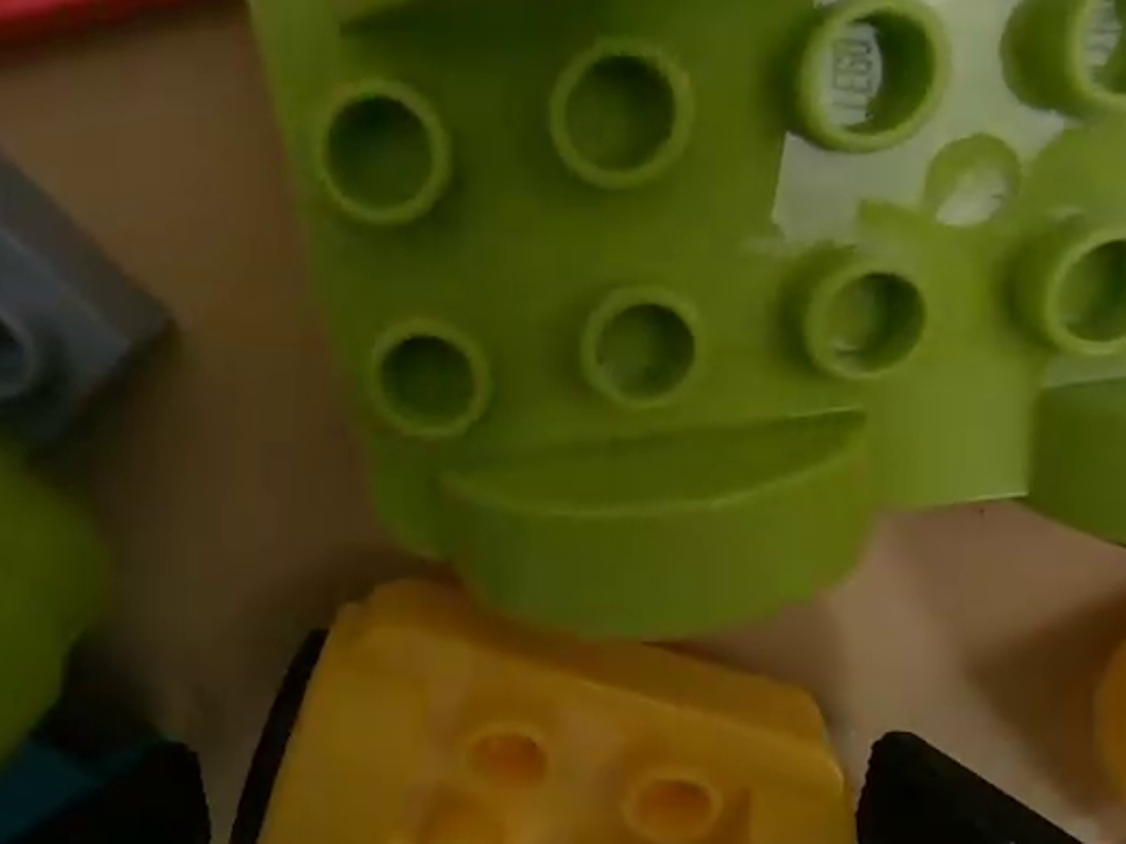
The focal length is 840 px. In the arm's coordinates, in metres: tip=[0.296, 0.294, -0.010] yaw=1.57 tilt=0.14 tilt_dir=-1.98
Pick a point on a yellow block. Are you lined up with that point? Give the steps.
Yellow block: at (761, 840)
Going straight down, the gripper lands at: (535, 786)
Gap right in the picture: about 0.023 m
Gap up in the picture: about 0.004 m
Picture right, in the arm's axes = (cos(yaw), sin(yaw)) = (cos(1.57), sin(1.57)) = (0.001, 1.000)
Picture up, in the arm's axes = (-sin(yaw), cos(yaw)) = (-1.000, 0.001)
Move = gap right * picture right + gap up * picture up = 0.023 * (0.001, 1.000) + 0.004 * (-1.000, 0.001) = (-0.004, 0.023) m
New position = tip + move = (0.296, 0.294) + (-0.004, 0.023) = (0.292, 0.317) m
Distance to move = sqrt((-0.004)^2 + 0.023^2) = 0.023 m
Lined up (within 0.02 m)? 0.023 >= 0.02, so no
